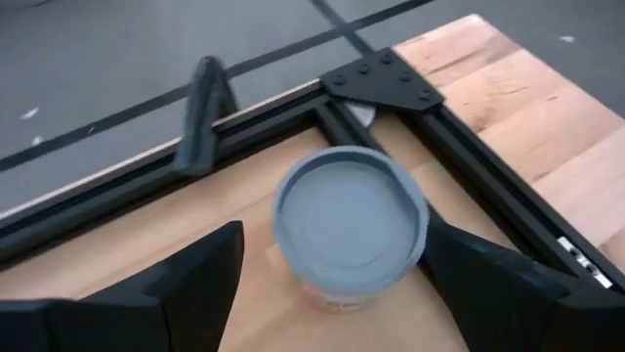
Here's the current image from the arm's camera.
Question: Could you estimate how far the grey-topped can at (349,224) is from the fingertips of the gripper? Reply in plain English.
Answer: From the end effector fingertips to the grey-topped can at (349,224) it is 3.3cm.

